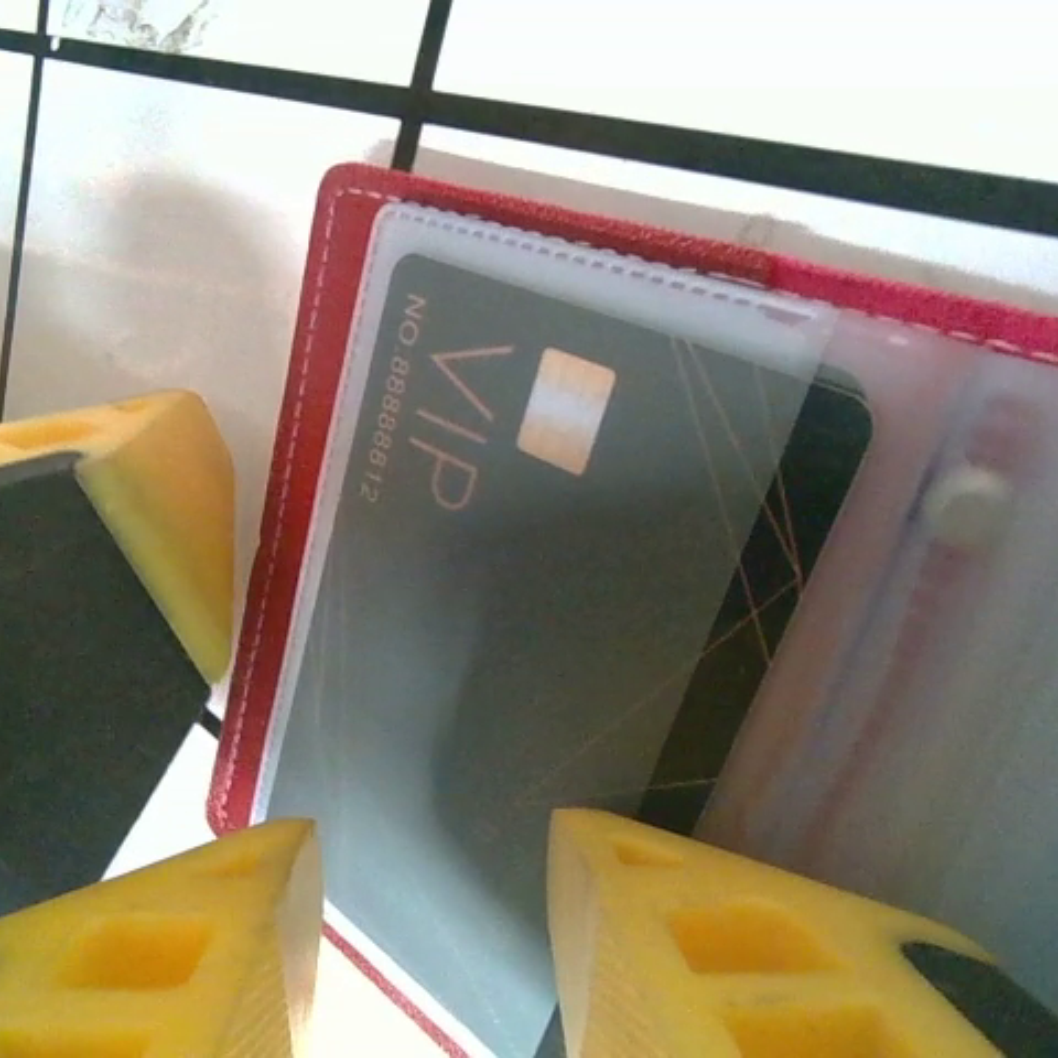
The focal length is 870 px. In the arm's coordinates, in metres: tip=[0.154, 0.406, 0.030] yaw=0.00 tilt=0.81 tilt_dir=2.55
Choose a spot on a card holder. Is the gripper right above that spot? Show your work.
Card holder: pixel (393, 622)
Where the gripper would land: (501, 825)
Error right in the image ≈ -0.015 m
Error up in the image ≈ 0.023 m
Image right, in the arm's axes = (cos(yaw), sin(yaw)) = (cos(0.00), sin(0.00)) = (1.000, 0.000)
Image up, in the arm's axes = (-sin(yaw), cos(yaw)) = (0.000, 1.000)
Move = error right * image right + error up * image up = -0.015 * (1.000, 0.000) + 0.023 * (0.000, 1.000) = (-0.015, 0.023) m
New position = tip + move = (0.154, 0.406) + (-0.015, 0.023) = (0.139, 0.429) m
Length of the move = sqrt((-0.015)^2 + 0.023^2) = 0.027 m
Lined up (within 0.02 m)? 0.027 >= 0.02, so no
